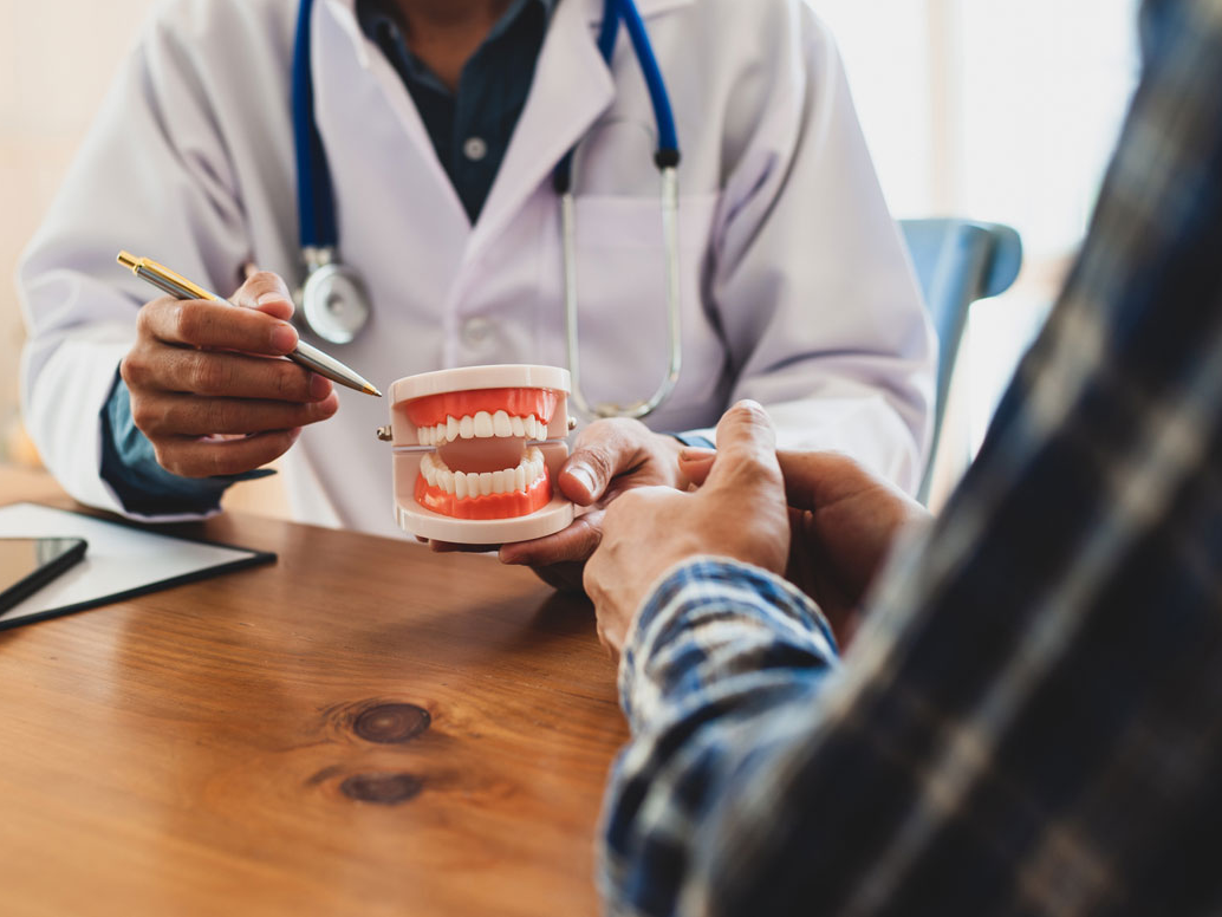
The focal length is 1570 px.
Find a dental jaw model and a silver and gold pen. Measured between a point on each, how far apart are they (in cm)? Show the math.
Dental jaw model: pixel (480, 453), depth ~ 70.7 cm
Silver and gold pen: pixel (199, 292), depth ~ 73.2 cm
Gap in the image plane ~ 15.1 cm
Depth gap = 73.2 - 70.7 = 2.5 cm
Distance = sqrt(gap in the image plane**2 + depth gap**2) = sqrt(15.1**2 + 2.5**2) = 15.3 cm
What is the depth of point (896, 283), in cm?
95.8
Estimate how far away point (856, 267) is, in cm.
96.9
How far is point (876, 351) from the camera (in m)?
0.96
